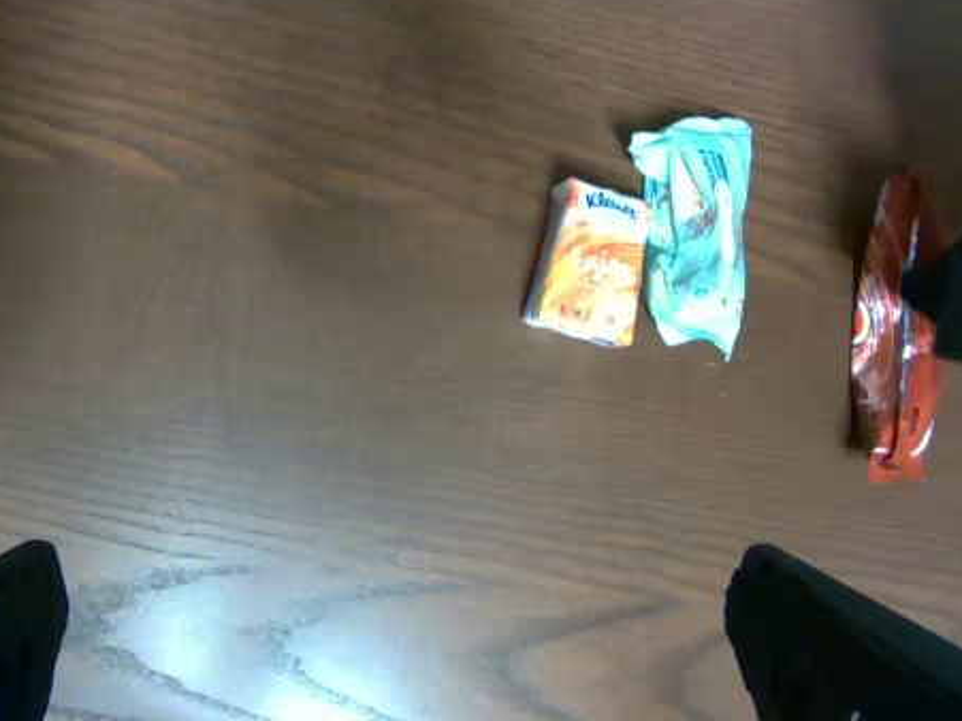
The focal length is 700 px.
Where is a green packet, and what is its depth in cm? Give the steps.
Location: (692, 158)
Opposite edges: (681, 342), (692, 118)
Apparent size = √((692 - 681)² + (342 - 118)²) = 224 px
True size ≈ 11.1 cm
Depth = focal length × true size / apparent size = 700 × 11.1 / 224 = 34.7 cm
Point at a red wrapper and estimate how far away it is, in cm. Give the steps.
Location: (894, 365)
Opposite edges: (894, 481), (898, 176)
Apparent size = √((898 - 894)² + (481 - 176)²) = 305 px
True size ≈ 16.9 cm
Depth = focal length × true size / apparent size = 700 × 16.9 / 305 = 38.8 cm
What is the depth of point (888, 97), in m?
0.399
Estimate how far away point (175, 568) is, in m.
0.330
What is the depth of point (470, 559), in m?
0.350
